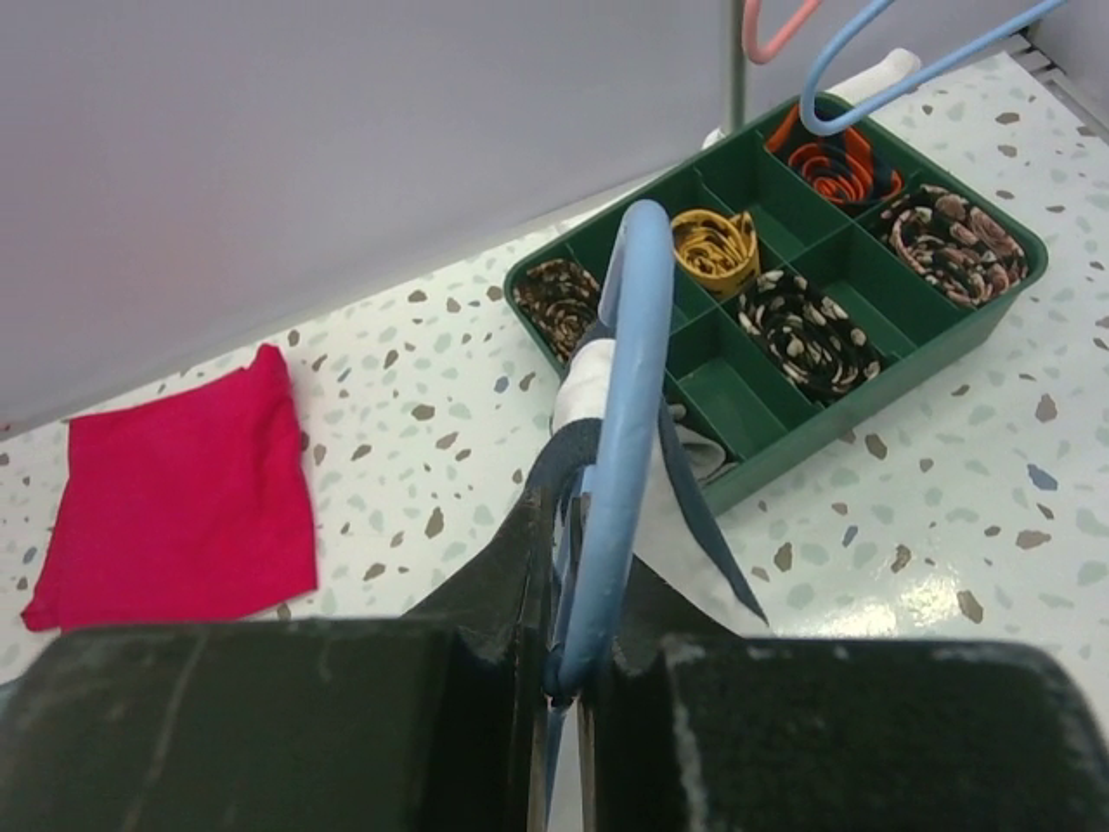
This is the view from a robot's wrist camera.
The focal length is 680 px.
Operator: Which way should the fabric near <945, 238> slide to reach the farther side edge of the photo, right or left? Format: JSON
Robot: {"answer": "left"}
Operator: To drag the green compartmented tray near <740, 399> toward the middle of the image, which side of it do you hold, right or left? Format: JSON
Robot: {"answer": "left"}
